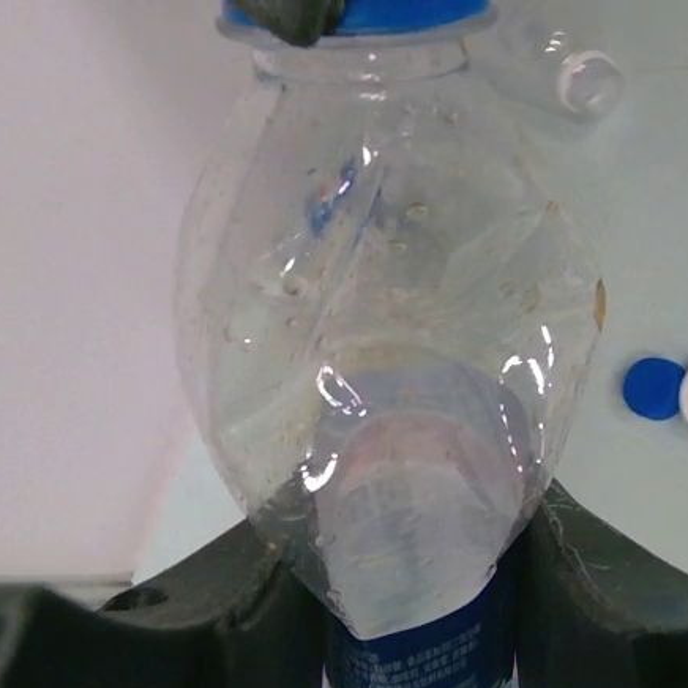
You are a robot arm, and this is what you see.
- Scanning the photo from its left edge to its right, does the centre come before or after the small blue bottle cap seen at [654, 377]?
- before
- Which direction of camera yaw, right or left, would take the small blue bottle cap seen at [654, 377] farther from the middle of the image?
- left
